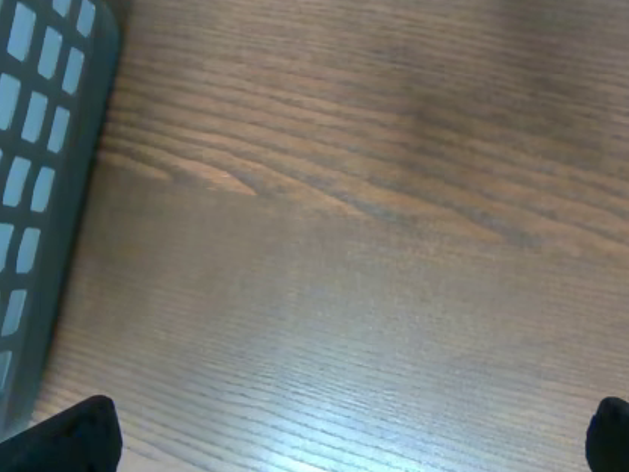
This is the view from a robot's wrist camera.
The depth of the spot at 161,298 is 33.8 centimetres.
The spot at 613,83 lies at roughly 29.7 centimetres from the camera.
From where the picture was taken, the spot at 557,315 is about 28.7 centimetres away.
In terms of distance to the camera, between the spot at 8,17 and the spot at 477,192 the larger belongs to the spot at 477,192.
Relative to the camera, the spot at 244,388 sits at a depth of 32.0 centimetres.
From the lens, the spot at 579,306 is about 28.5 centimetres away.
